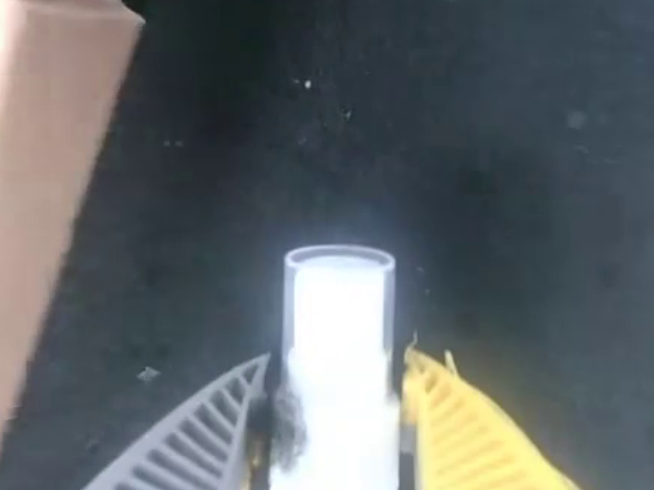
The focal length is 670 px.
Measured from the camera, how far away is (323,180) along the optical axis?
16.3cm

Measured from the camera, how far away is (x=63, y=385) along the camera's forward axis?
18.4 centimetres

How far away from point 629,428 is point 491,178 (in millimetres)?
77

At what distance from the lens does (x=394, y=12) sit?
0.153 meters

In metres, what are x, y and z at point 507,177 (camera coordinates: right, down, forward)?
(0.043, -0.016, 0.160)

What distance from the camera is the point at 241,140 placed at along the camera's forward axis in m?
0.162

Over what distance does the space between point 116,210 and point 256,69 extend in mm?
49

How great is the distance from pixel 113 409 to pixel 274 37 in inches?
4.16

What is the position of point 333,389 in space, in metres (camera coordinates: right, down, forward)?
(0.001, 0.025, 0.117)

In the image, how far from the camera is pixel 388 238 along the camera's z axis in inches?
6.53

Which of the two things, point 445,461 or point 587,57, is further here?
point 587,57

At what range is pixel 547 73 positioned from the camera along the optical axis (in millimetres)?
153

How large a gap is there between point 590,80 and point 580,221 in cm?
3.3

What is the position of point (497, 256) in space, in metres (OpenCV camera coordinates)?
(0.042, 0.003, 0.165)

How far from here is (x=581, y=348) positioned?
0.552 ft

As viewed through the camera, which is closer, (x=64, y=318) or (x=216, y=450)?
(x=216, y=450)

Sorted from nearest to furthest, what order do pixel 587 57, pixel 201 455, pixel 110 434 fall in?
pixel 201 455 → pixel 587 57 → pixel 110 434

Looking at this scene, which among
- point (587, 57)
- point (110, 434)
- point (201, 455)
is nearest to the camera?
point (201, 455)

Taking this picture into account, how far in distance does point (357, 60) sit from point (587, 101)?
54 mm

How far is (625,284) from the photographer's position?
164mm

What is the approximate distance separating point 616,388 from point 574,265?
0.036 m

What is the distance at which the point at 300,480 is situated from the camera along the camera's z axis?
12.1 centimetres

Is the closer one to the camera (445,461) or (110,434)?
(445,461)
